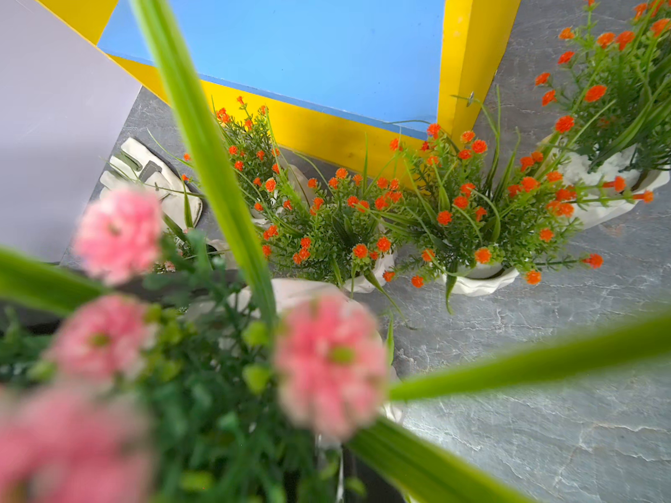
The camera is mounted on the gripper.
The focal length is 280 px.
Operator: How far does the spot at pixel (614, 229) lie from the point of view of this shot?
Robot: about 29.8 cm
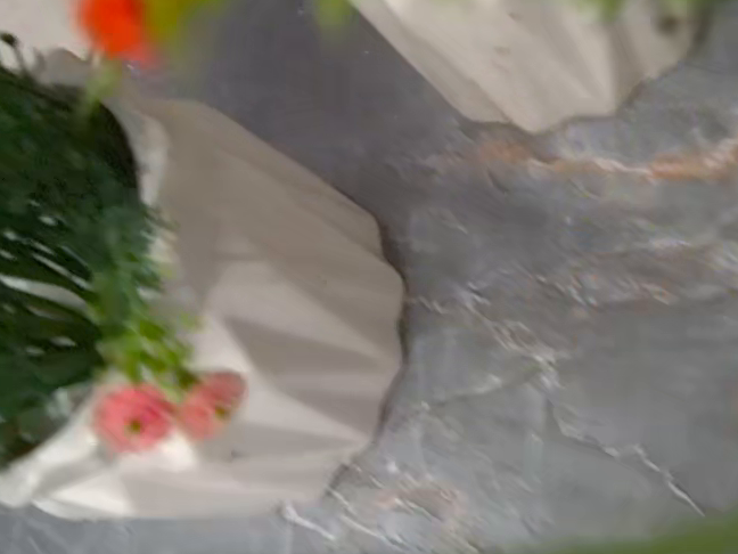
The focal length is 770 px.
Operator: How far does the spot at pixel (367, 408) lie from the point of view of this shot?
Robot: about 18.7 cm
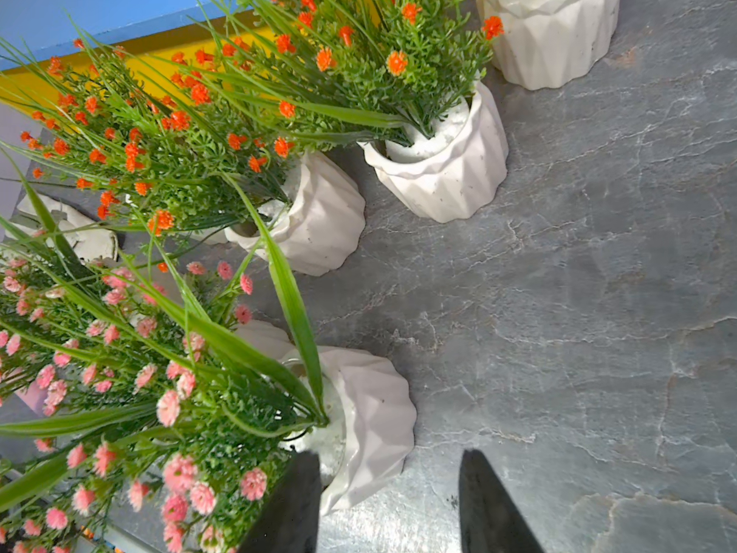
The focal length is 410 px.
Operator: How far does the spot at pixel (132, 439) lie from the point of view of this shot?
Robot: about 16.9 cm
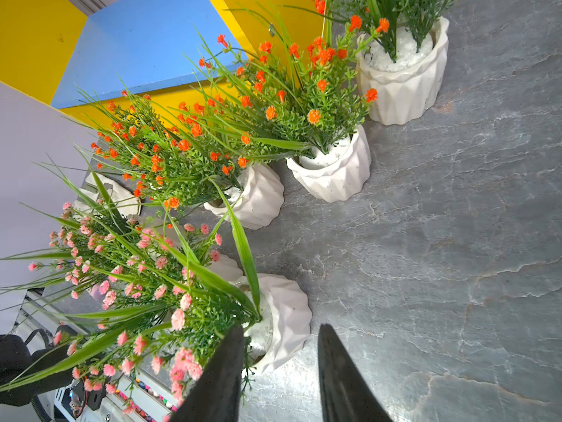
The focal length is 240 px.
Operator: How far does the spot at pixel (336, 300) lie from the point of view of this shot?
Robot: about 27.6 cm
